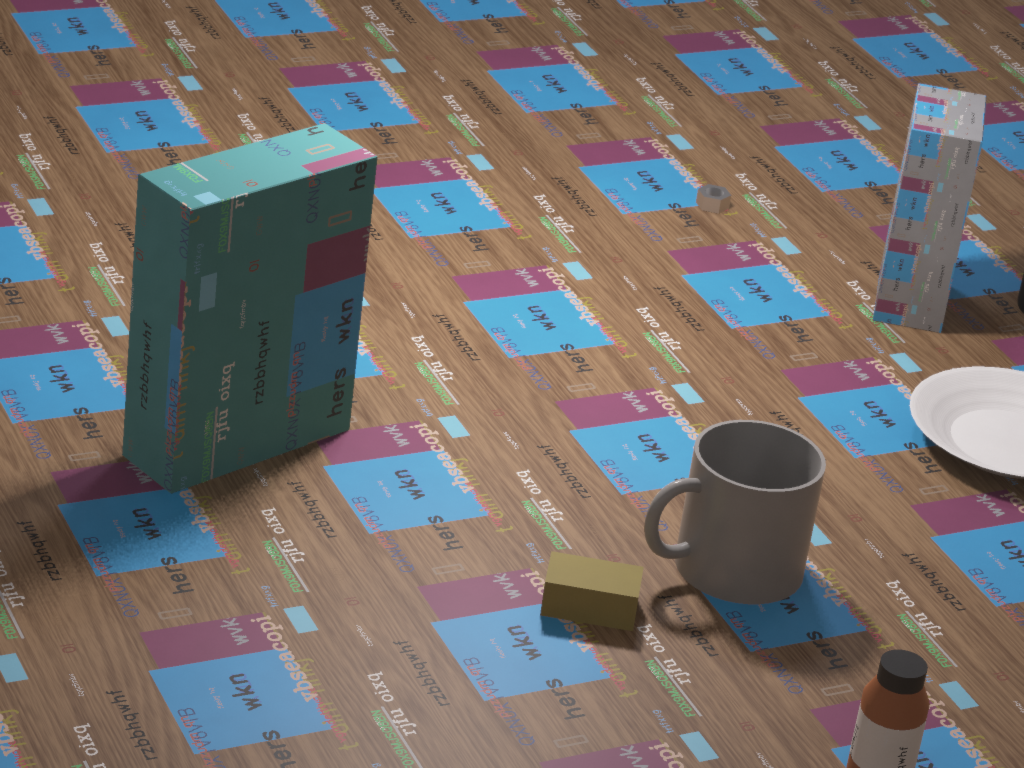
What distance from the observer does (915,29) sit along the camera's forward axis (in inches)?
116.15

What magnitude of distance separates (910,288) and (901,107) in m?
0.432

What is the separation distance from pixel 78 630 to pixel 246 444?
23.4 cm

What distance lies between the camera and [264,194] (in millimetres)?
2004

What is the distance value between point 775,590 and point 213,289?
44.1 cm

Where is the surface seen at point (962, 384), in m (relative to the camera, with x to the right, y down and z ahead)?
(0.354, 0.000, 2.313)

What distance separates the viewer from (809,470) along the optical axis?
2.063 m

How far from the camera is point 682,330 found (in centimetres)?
236.7

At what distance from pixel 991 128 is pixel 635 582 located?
0.928 meters

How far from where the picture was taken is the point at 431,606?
1.999m

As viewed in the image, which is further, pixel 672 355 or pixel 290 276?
pixel 672 355

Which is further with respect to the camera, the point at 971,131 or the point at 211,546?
the point at 971,131

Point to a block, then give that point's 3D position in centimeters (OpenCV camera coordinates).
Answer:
(591, 591), at (5.4, 14.0, 198.9)

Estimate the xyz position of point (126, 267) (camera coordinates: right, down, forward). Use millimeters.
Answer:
(-308, -93, 2350)

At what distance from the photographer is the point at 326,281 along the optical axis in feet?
6.847

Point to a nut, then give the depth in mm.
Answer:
[713, 198], 2545 mm

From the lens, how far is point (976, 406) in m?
2.306

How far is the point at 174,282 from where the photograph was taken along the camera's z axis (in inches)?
78.79

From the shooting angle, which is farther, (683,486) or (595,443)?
(595,443)
